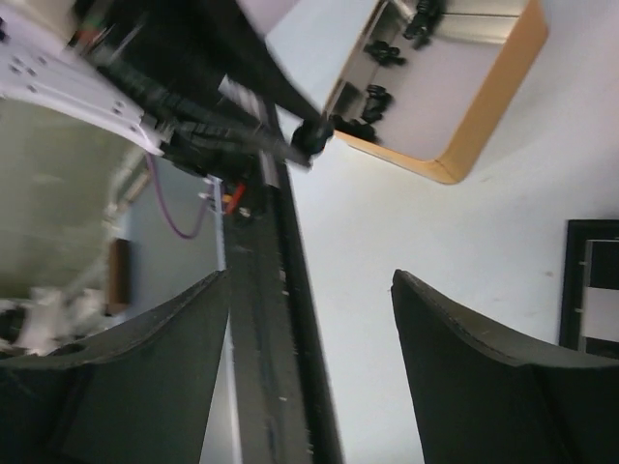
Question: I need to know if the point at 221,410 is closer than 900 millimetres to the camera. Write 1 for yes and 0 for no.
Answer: 1

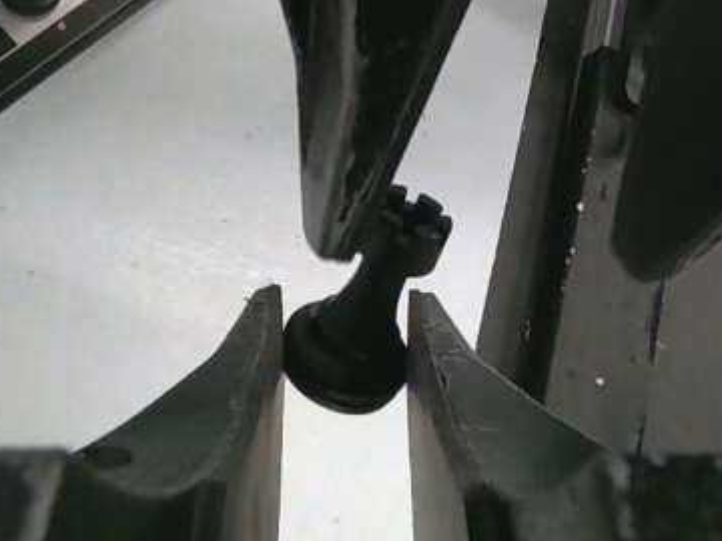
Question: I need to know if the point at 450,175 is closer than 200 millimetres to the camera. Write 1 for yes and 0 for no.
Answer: 0

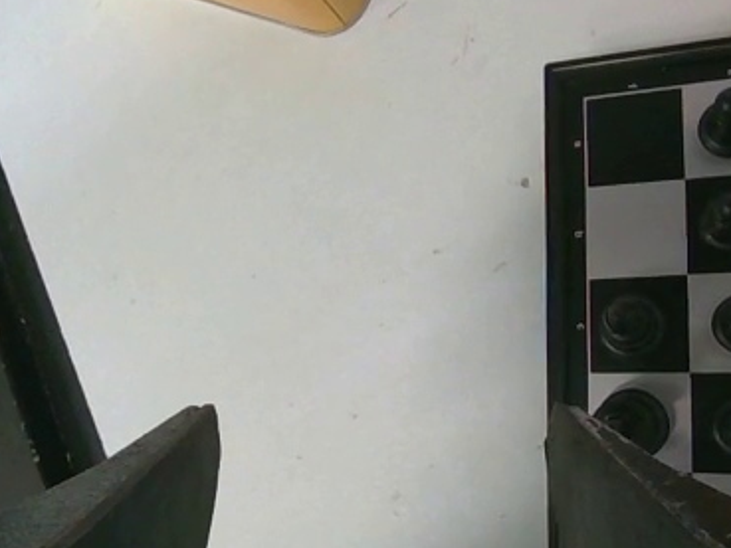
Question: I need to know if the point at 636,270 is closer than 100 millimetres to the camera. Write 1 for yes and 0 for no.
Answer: 0

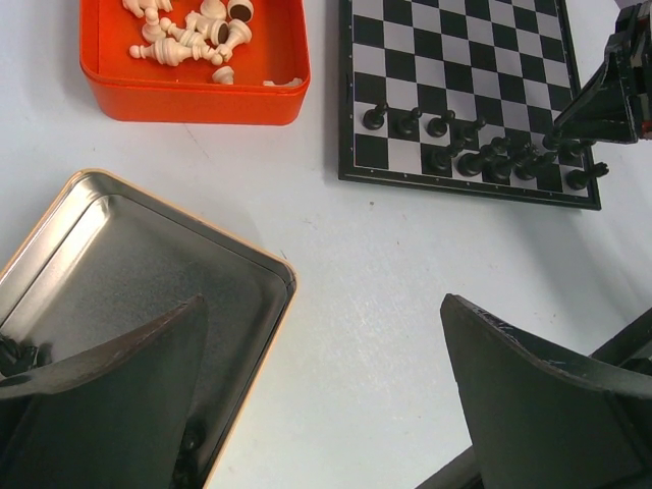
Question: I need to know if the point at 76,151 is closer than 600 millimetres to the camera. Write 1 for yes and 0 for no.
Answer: 1

